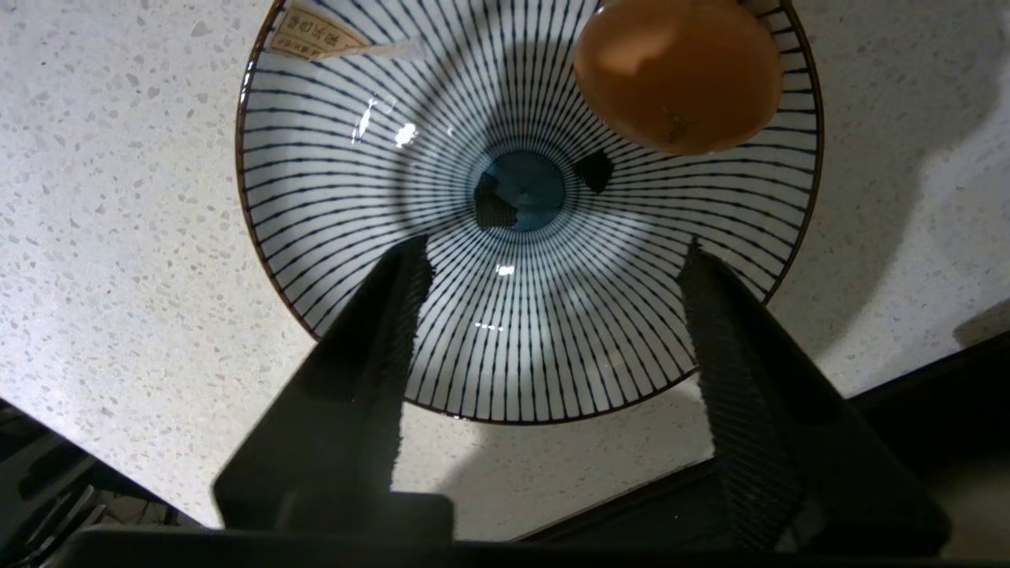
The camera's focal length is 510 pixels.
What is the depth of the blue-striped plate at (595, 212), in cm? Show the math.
True span ≈ 19.1 cm
Edges: (245, 212), (812, 212)
Span in pixels = 812 - 245 = 567 px
Distance from the camera = focal length × true span / span in pixels = 510 × 19.1 / 567 = 17.2 cm
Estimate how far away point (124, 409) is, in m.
0.246
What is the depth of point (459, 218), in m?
0.187
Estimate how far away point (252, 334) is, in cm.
22.3
